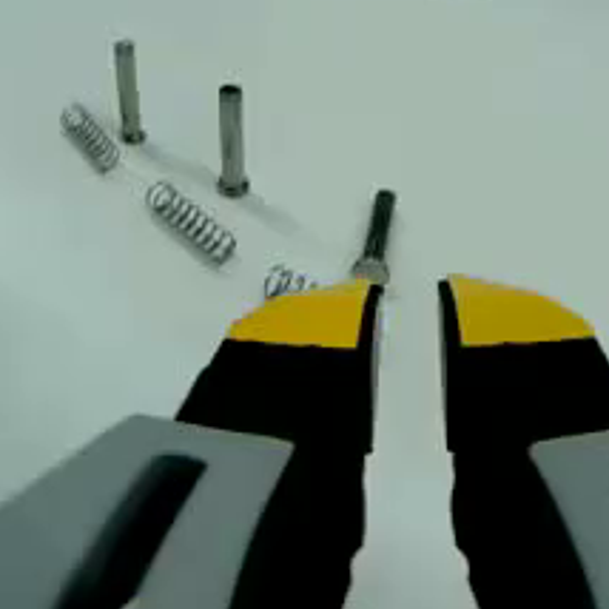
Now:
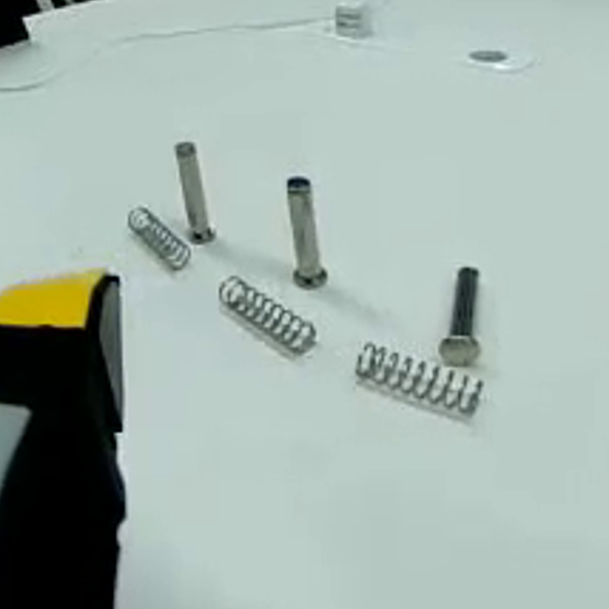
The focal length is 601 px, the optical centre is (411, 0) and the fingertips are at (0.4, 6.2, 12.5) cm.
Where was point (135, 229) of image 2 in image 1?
[68, 126]
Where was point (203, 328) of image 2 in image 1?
[127, 231]
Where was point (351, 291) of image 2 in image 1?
[272, 203]
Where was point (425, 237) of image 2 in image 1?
[350, 150]
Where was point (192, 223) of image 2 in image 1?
[124, 123]
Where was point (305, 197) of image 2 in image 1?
[236, 106]
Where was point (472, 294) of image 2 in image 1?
[387, 218]
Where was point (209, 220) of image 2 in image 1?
[141, 122]
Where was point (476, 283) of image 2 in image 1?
[392, 207]
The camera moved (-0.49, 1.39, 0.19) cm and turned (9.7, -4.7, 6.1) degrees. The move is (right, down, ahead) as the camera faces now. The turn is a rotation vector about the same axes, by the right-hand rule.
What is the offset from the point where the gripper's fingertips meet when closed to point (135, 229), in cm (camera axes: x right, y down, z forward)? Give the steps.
Match in image 1: (68, 126)
Lens distortion: too large to triangulate
Depth ≈ 29.6 cm
Right of the camera ≈ -15.6 cm
Down from the camera ≈ 12.9 cm
Offset = (right, down, depth) − fingertips = (-15.6, 12.9, 29.6) − (0.4, 6.2, 12.5) = (-16.0, 6.7, 17.1) cm
Would closing now pinch that exact spot? no
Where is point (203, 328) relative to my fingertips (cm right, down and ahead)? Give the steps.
Match in image 1: (127, 231)
Lens distortion: too large to triangulate
Depth ≈ 23.5 cm
Right of the camera ≈ -9.5 cm
Down from the camera ≈ 15.1 cm
Offset = (right, down, depth) − fingertips = (-9.5, 15.1, 23.5) − (0.4, 6.2, 12.5) = (-9.9, 8.9, 11.0) cm
Would closing now pinch that exact spot? no
